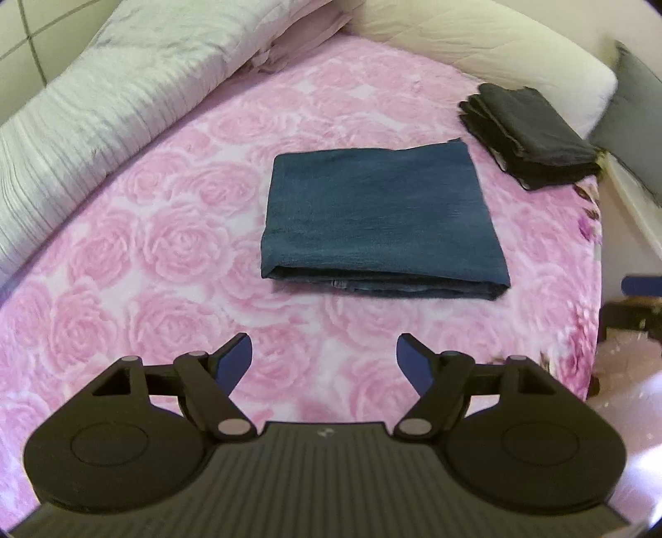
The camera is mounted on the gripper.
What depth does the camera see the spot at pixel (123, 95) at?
The depth is 366 mm.
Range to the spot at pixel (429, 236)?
347 mm, roughly.
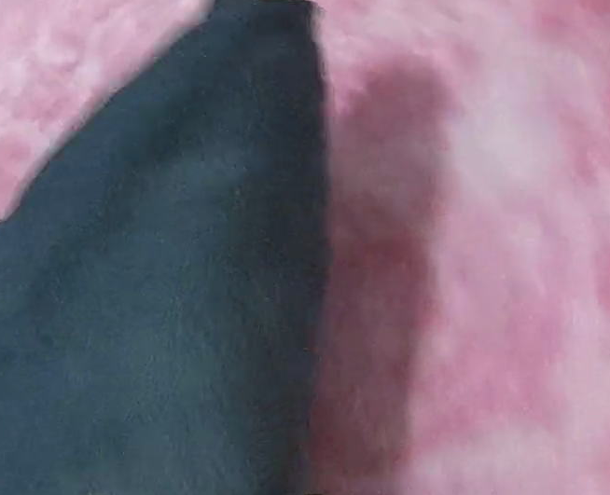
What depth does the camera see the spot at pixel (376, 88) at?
The depth is 232 mm.
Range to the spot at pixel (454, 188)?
201 mm, roughly.
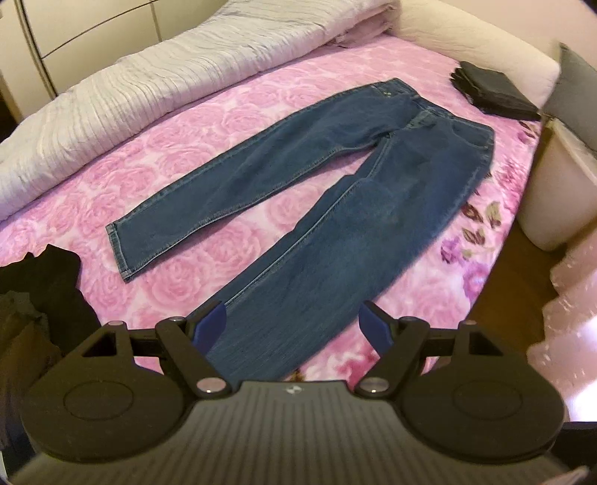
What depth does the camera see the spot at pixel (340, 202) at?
The depth is 450 mm.
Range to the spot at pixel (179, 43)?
769 mm, roughly.
